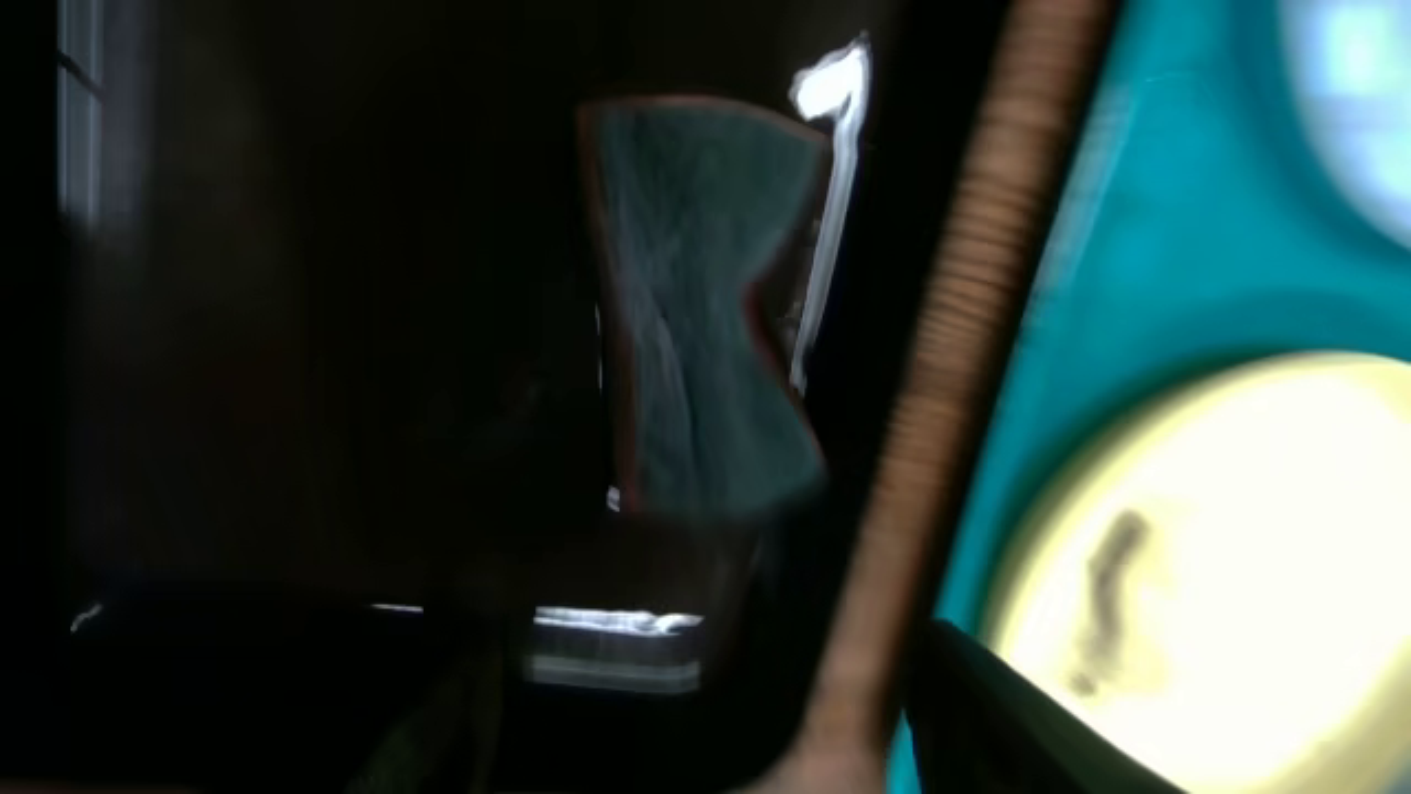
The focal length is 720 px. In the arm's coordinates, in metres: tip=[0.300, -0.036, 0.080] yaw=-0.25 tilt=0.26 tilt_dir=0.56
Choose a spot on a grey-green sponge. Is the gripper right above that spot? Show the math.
Grey-green sponge: pixel (695, 312)
Going straight down, the gripper lands at: (641, 440)
Gap right in the image: about 0.013 m
Gap up in the image: about 0.032 m
Image right, in the arm's axes = (cos(yaw), sin(yaw)) = (cos(-0.25), sin(-0.25)) = (0.969, -0.247)
Image up, in the arm's axes = (-sin(yaw), cos(yaw)) = (0.247, 0.969)
Move = gap right * image right + gap up * image up = 0.013 * (0.969, -0.247) + 0.032 * (0.247, 0.969) = (0.021, 0.028) m
New position = tip + move = (0.300, -0.036) + (0.021, 0.028) = (0.321, -0.008) m
Length of the move = sqrt(0.021^2 + 0.028^2) = 0.035 m
Lined up (within 0.02 m)? 0.035 >= 0.02, so no
